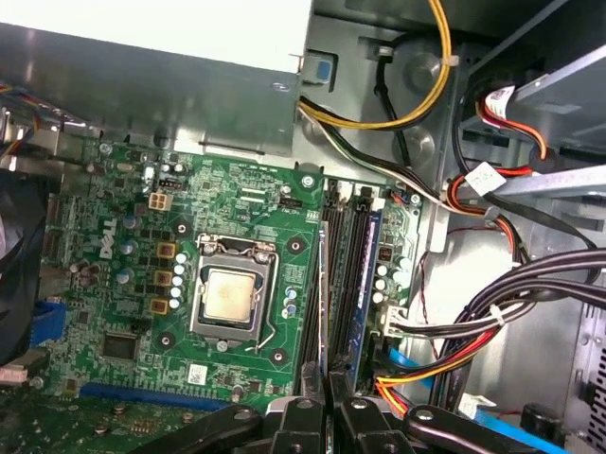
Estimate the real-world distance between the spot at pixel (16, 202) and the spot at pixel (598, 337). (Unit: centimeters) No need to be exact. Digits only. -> 38
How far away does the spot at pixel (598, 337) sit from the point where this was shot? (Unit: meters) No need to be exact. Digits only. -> 0.28
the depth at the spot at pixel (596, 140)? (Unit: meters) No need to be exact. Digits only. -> 0.24
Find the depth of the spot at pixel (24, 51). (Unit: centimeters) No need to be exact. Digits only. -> 12
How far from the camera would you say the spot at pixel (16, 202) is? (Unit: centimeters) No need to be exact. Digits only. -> 18
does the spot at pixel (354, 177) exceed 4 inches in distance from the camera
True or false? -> True
